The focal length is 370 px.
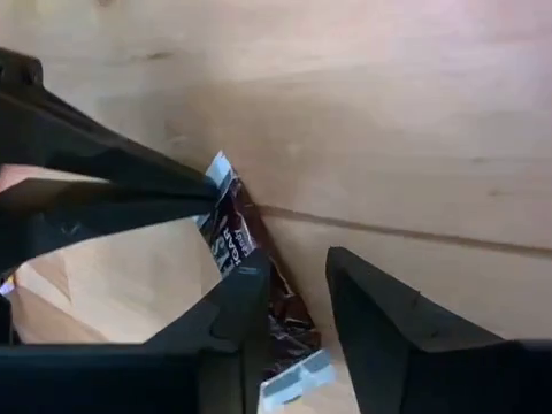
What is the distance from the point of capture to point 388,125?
0.310 ft

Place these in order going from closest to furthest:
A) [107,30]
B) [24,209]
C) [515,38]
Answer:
1. [515,38]
2. [24,209]
3. [107,30]

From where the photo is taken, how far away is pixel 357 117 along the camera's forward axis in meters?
0.10

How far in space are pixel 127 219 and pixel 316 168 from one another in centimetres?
6.5

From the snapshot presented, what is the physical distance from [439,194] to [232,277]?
53 millimetres

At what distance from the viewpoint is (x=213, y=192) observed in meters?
0.13

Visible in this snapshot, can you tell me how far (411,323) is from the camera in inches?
2.60

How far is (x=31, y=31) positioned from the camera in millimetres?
205

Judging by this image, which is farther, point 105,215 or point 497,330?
point 105,215

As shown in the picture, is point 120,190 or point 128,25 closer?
point 120,190

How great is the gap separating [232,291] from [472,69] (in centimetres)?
7.0

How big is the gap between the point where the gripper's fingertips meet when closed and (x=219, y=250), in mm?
37

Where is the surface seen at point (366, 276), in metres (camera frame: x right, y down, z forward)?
(0.021, 0.016, 0.086)

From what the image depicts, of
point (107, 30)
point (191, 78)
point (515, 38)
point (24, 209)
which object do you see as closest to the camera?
point (515, 38)

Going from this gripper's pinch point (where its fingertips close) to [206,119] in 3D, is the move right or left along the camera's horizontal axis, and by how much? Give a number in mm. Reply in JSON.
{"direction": "left", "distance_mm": 34}

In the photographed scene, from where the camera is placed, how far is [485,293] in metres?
0.09

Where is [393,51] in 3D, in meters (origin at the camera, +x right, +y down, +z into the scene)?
(0.028, -0.038, 0.090)

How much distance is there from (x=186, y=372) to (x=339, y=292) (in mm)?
68

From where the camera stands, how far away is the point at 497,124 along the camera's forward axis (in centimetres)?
8.0

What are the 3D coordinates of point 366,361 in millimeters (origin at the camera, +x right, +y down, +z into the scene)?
(20, 33, 81)

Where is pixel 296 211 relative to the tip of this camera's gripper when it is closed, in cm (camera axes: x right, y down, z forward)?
(-0.3, -1.7, 0.6)

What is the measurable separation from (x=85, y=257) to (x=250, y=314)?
185 mm

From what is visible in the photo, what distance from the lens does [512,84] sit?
0.253 feet

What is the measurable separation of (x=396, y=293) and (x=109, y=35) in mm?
156

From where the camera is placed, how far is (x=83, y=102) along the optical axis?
0.610ft

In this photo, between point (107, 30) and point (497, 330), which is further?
point (107, 30)

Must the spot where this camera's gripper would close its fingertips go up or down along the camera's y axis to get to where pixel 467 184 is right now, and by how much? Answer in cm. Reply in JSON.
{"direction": "up", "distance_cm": 2.3}
